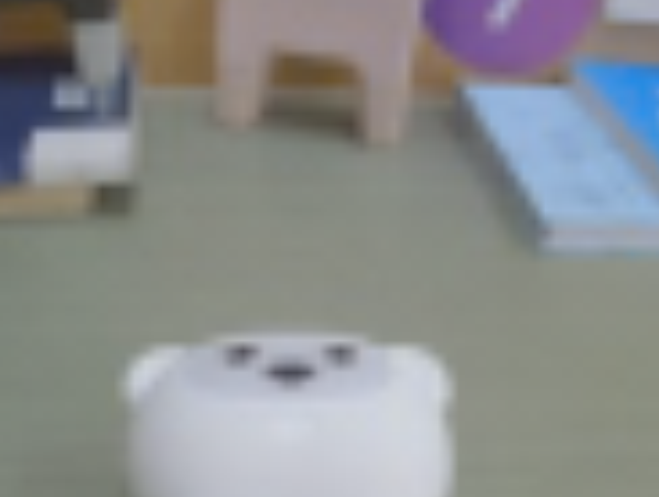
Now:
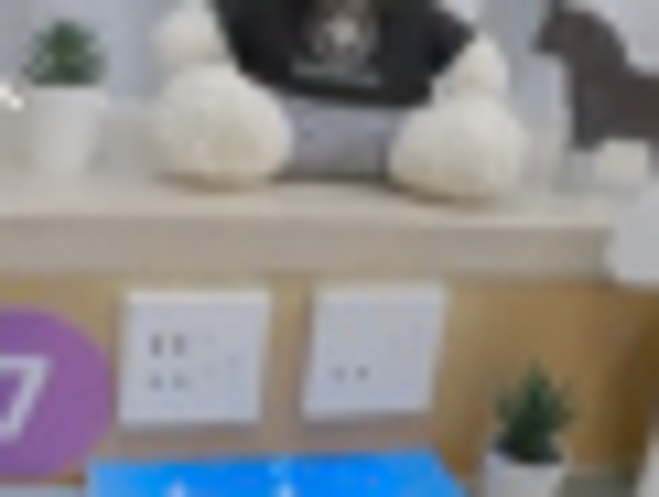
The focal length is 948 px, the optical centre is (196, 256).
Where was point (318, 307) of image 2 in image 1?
out of view
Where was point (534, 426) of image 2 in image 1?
out of view
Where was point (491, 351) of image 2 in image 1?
out of view
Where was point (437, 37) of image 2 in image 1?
out of view
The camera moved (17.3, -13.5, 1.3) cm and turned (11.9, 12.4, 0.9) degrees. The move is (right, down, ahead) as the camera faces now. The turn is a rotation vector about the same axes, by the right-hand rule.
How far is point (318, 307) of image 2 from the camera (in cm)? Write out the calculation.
In image 1: out of view, so can't triangulate
Depth ≈ 57.6 cm
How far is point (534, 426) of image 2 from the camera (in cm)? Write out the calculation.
In image 1: out of view, so can't triangulate
Depth ≈ 57.9 cm
